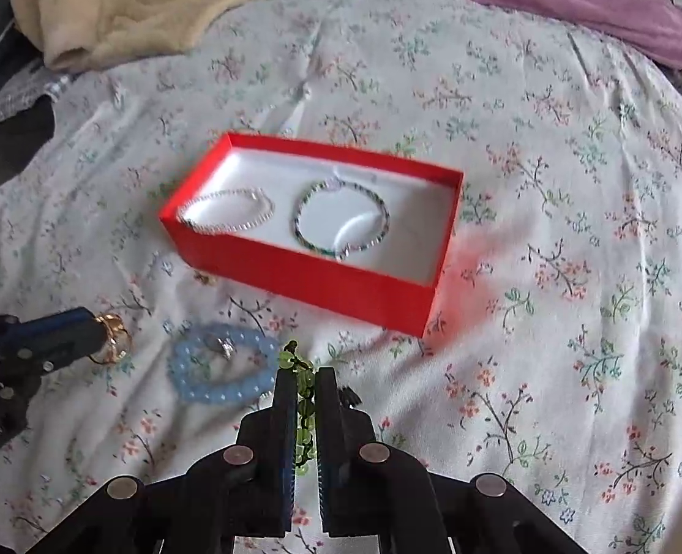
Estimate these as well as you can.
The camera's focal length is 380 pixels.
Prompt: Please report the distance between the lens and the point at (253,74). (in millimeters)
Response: Somewhere near 402 mm.

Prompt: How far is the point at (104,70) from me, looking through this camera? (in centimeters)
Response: Estimated at 50.1 cm.

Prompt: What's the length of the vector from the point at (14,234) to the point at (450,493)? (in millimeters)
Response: Estimated: 519 mm.

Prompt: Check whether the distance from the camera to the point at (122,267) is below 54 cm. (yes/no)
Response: Yes.

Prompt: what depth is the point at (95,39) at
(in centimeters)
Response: I'd estimate 51.3 cm.

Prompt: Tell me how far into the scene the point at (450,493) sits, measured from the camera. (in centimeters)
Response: 6.4 cm or so.

